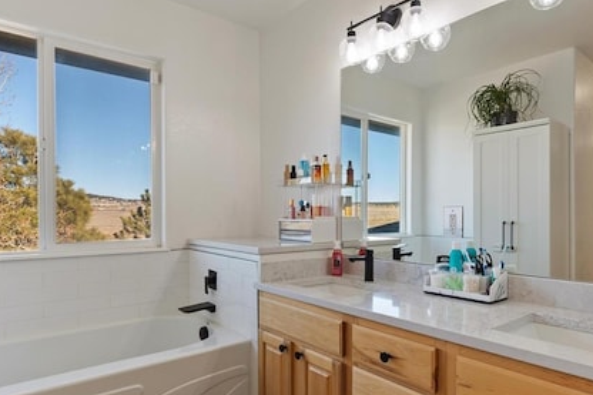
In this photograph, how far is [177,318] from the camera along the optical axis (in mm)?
2759

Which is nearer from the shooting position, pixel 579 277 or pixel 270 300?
pixel 579 277

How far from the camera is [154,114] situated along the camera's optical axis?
9.66ft

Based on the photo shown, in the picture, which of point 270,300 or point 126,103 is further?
point 126,103

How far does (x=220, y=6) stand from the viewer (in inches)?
117

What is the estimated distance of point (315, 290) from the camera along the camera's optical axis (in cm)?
193

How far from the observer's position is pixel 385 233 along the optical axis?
2216 mm

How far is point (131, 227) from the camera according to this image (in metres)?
2.83

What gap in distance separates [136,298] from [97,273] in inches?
11.5

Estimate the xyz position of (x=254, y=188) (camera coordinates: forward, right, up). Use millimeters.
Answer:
(3230, -321, 60)

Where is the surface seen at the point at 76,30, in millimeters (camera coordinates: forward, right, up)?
(2616, -1316, 997)

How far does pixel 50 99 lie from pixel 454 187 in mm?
2400

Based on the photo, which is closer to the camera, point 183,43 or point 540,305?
point 540,305

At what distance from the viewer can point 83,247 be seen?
265 centimetres

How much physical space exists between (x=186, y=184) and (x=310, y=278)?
1.23m

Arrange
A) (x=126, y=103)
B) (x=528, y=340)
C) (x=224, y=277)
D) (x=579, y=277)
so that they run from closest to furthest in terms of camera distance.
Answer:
(x=528, y=340)
(x=579, y=277)
(x=224, y=277)
(x=126, y=103)

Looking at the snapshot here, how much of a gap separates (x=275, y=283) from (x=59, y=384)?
39.8 inches

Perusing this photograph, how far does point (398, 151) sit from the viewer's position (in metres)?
2.17

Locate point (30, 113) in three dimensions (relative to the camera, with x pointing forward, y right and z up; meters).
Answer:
(2.55, -1.56, 0.49)

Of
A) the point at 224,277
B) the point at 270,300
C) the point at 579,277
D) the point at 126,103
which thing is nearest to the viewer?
the point at 579,277

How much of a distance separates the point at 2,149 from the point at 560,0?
2.87m

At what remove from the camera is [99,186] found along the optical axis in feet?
9.00

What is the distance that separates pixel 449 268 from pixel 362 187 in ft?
2.63
